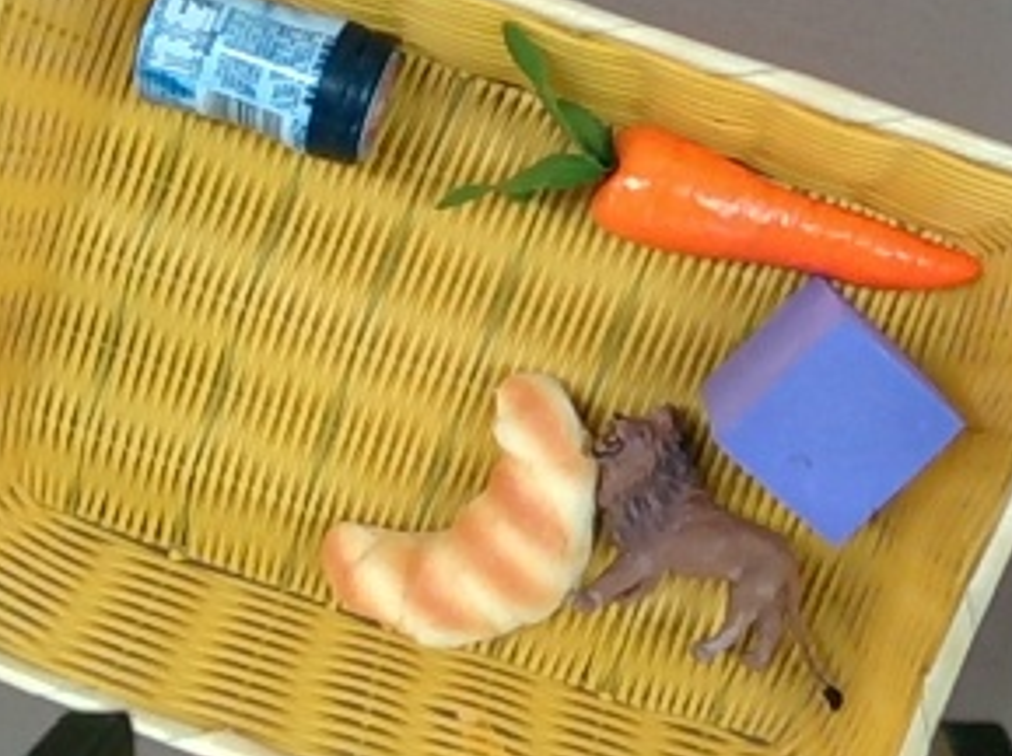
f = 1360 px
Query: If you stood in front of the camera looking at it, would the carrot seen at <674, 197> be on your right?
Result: No.
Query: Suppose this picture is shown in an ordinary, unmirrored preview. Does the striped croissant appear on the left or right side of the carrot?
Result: Left.
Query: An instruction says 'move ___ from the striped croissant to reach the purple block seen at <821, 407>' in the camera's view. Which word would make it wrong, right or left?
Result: Left.
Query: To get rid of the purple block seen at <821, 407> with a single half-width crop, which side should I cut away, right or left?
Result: Right.
